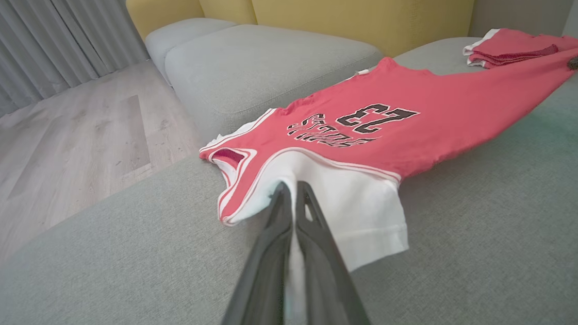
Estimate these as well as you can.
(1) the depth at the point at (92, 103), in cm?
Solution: 214.7 cm
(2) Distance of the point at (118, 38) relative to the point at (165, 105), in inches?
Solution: 75.2 in
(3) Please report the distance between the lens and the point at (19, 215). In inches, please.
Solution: 42.1 in
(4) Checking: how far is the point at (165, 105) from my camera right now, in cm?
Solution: 171.2 cm
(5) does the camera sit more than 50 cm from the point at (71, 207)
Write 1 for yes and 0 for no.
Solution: 1
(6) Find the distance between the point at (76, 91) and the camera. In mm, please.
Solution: 2636 mm
